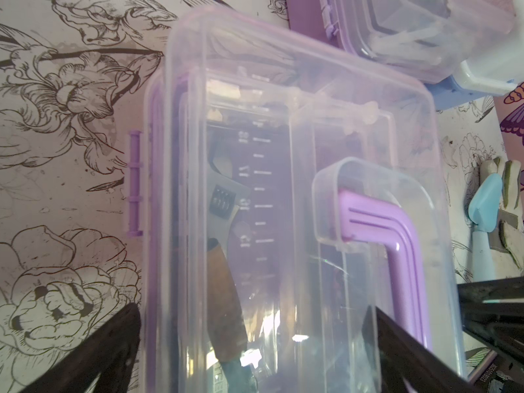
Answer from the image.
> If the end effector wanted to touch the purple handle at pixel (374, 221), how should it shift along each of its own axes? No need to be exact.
right by 6 centimeters / up by 3 centimeters / forward by 2 centimeters
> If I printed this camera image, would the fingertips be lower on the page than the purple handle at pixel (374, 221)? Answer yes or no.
yes
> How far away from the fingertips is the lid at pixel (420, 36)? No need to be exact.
23 centimeters
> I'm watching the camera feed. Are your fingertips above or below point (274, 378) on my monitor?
above
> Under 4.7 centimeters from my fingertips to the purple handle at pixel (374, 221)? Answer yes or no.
no
